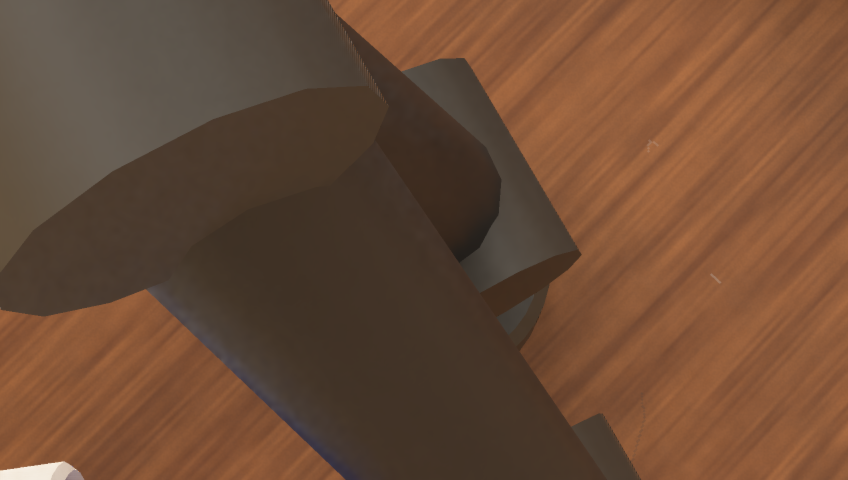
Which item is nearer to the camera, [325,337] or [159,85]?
[159,85]

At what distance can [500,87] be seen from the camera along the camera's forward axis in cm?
53.7

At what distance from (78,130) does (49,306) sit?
41 millimetres

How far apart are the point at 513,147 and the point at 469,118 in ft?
0.053

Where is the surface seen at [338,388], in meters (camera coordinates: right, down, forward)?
(-0.014, 0.025, 0.253)

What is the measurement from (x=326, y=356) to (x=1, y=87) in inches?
3.33

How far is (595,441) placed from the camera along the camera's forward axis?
1.239 feet

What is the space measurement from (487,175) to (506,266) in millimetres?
26

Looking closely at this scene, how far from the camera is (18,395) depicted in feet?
1.685

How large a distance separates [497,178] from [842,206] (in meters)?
0.187

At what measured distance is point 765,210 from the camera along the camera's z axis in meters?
0.527

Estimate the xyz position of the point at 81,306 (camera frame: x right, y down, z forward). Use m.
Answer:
(-0.049, 0.009, 0.213)

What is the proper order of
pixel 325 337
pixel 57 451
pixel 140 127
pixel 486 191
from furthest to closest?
pixel 57 451 → pixel 486 191 → pixel 325 337 → pixel 140 127

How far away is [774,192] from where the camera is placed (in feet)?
1.733

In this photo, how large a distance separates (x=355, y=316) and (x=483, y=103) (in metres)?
0.178

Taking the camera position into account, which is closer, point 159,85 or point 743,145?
point 159,85

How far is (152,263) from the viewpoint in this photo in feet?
0.696

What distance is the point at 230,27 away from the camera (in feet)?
0.586

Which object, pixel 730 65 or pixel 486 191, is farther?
pixel 730 65

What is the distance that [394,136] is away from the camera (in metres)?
0.281

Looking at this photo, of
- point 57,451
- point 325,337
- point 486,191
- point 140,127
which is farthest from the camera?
point 57,451

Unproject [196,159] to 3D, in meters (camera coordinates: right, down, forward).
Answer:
(-0.028, -0.010, 0.182)

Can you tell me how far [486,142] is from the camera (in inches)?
15.71
